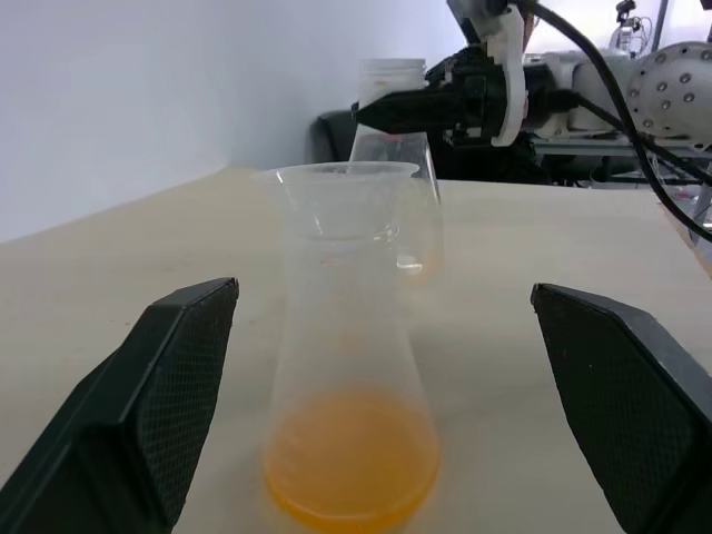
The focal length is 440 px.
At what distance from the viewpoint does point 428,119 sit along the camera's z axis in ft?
0.864

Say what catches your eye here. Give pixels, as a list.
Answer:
- funnel [336, 199]

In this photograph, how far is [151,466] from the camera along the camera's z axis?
0.060 m

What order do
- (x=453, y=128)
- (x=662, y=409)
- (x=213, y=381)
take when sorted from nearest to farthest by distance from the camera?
(x=662, y=409) → (x=213, y=381) → (x=453, y=128)

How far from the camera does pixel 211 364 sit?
3.27 inches

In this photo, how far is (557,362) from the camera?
90 mm

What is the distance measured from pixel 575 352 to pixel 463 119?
20.5 cm

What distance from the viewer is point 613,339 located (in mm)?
72

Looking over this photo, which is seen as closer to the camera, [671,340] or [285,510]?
[671,340]

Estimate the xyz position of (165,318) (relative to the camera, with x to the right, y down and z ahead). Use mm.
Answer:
(-31, 8, 71)

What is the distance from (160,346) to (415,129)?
0.773 ft

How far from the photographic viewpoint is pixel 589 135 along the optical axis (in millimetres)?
292

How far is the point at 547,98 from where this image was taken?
27.7 centimetres

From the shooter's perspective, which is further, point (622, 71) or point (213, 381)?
point (622, 71)

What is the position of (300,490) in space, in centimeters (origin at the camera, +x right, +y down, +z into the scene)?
(-2.4, 9.9, 19.4)

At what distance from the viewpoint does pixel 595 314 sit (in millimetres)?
77

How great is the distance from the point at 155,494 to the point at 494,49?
0.868ft

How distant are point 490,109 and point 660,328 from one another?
21.1 cm
